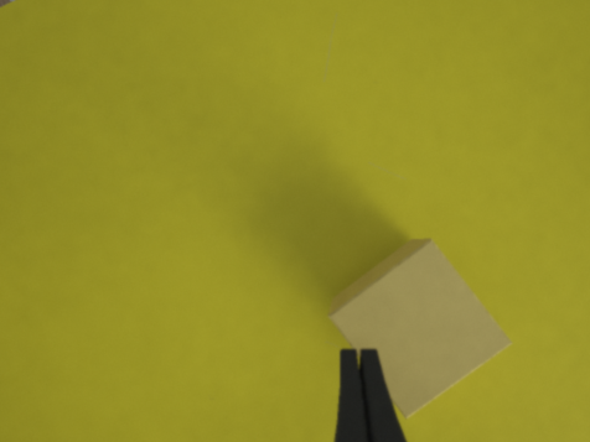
the block @ 418,323 depth value = 13.5 cm.
the spot at 76,234 vs the spot at 569,81 nearer camera = The spot at 569,81.
closer: the spot at 334,385 or the spot at 60,4 = The spot at 334,385.
the spot at 150,87 depth (from camera) = 20.3 cm.
